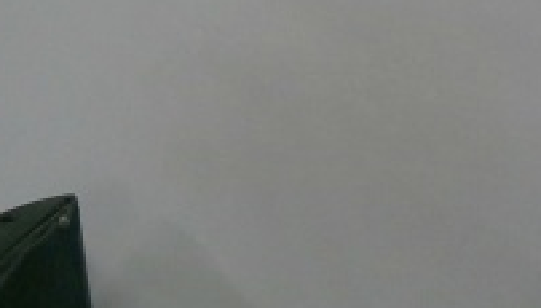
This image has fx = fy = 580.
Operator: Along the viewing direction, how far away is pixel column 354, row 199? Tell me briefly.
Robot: Depth: 11.7 cm.
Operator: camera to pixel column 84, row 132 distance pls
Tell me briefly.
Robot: Close to 12.7 cm.
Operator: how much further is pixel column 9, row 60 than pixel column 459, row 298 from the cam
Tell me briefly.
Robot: Around 3.0 cm, I think.
